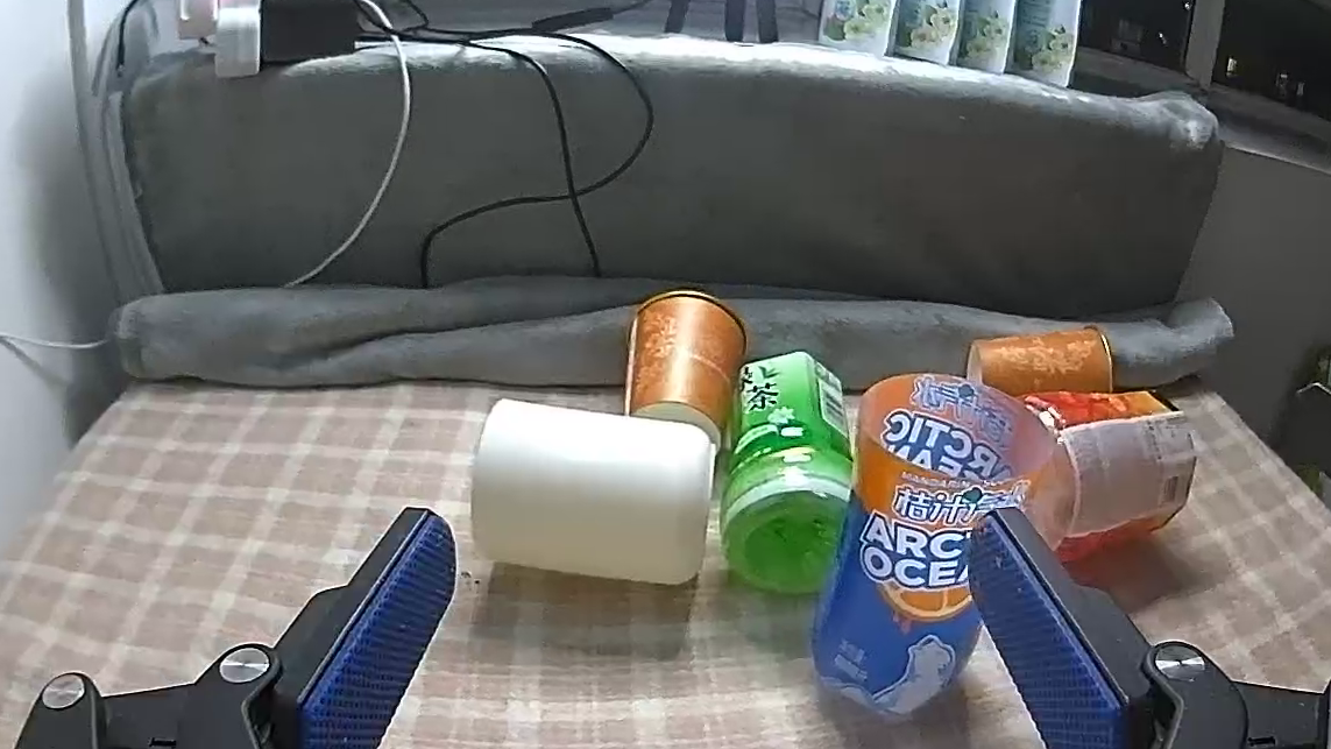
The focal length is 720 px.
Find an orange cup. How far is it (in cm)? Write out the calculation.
Position in the image: (682, 336)
Opposite edges: (629, 350), (739, 376)
Size in pixels = sqrt((739 - 629)**2 + (376 - 350)**2) = 113 px
Physical size ~ 6.1 cm
Depth = focal length * physical size / size in pixels = 720 * 6.1 / 113 = 38.9 cm
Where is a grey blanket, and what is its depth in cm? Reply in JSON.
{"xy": [528, 330], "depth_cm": 42.8}
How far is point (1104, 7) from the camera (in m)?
1.178
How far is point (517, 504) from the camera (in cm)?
27.2
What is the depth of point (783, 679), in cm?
26.4
